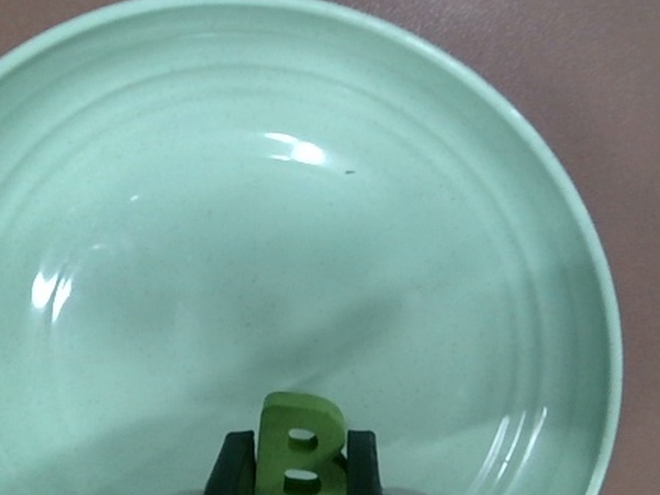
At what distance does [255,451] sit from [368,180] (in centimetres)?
7.9

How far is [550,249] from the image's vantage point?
15.1 cm

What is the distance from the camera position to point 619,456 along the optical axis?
17.8 centimetres

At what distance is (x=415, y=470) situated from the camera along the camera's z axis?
0.176m

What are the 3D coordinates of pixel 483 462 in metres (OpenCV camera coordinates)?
(0.046, 0.064, 0.172)

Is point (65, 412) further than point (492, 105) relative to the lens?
Yes

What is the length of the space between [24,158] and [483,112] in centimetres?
11.9

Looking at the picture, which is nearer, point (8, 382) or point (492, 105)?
point (492, 105)

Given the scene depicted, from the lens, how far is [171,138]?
160 mm

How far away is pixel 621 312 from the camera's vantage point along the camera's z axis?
0.560ft

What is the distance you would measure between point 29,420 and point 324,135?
120mm

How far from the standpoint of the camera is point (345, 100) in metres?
0.155

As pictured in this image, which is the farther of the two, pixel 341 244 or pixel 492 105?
pixel 341 244

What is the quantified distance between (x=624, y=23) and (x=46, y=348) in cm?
18.6

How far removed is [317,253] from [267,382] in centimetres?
4.1

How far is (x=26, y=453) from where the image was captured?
174 mm

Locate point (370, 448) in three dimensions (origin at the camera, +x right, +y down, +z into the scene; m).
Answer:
(0.010, 0.051, 0.148)

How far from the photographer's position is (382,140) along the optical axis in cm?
15.8

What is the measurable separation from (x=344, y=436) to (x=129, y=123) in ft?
0.330

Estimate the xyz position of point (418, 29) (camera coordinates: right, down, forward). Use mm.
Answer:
(24, -59, 158)

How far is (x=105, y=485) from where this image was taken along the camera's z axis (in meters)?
0.176
